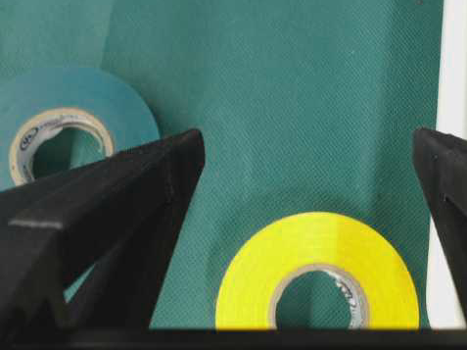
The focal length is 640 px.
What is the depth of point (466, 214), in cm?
11.9
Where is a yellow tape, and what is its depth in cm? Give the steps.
Location: (329, 242)
Edge pixels: (227, 271), (406, 269)
Size in the image = √((406 - 227)² + (271 - 269)²) = 179 px
Physical size ≈ 6.5 cm
Distance from the camera = focal length · physical size / size in the image = 640 · 6.5 / 179 = 23.2 cm
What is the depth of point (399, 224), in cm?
25.6
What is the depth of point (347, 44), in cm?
27.2
